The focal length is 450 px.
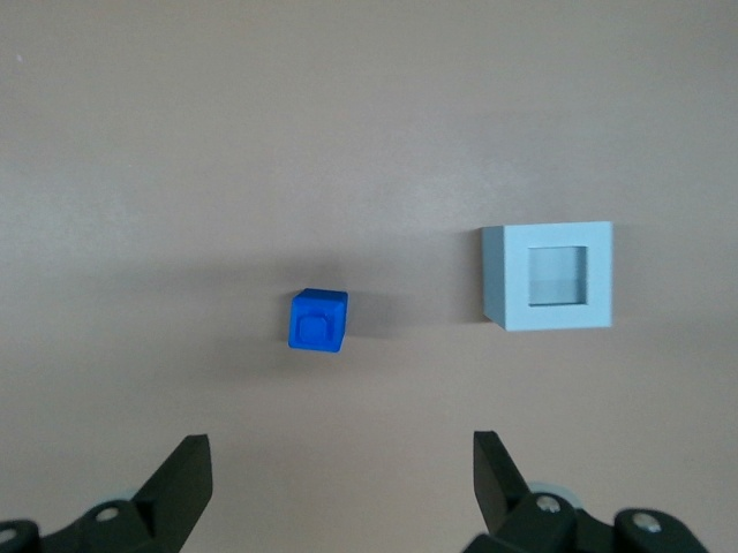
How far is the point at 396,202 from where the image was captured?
446 millimetres

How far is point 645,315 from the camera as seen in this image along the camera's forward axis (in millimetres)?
457

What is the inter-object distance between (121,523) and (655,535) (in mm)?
107

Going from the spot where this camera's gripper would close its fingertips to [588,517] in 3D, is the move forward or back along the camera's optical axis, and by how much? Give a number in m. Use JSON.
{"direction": "back", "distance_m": 0.054}

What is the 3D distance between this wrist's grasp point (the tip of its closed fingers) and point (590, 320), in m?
0.293

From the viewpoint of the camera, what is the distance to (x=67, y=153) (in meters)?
0.441

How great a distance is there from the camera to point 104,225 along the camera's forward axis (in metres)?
0.448

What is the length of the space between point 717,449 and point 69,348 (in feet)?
2.276

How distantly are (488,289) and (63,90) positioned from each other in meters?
0.462

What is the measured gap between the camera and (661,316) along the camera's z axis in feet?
1.498

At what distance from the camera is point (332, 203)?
0.446 metres

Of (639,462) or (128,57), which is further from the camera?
(639,462)

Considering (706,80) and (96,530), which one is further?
(706,80)

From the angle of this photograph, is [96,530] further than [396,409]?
No

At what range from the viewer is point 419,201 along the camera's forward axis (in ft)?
1.463

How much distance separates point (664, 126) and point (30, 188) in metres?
0.640

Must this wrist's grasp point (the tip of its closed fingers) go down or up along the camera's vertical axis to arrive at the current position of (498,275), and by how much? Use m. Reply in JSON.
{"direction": "up", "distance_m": 0.055}

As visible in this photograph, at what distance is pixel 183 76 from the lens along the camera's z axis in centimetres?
43.4

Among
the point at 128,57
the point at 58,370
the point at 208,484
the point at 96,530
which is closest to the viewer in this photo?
the point at 96,530

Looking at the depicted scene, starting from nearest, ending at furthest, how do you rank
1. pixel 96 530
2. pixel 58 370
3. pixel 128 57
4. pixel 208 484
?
1. pixel 96 530
2. pixel 208 484
3. pixel 128 57
4. pixel 58 370

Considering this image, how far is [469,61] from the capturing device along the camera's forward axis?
1.419 ft

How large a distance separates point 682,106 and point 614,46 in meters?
0.091

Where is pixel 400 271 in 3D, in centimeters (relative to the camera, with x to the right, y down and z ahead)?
(2.7, -0.6, 45.3)

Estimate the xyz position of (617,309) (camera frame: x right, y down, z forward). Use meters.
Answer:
(0.252, 0.033, 0.456)

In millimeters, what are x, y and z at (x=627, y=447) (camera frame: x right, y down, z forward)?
(271, 182, 470)

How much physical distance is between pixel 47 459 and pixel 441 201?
498 mm

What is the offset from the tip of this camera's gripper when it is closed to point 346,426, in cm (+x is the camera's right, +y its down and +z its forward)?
(-1.9, 10.5, 31.4)
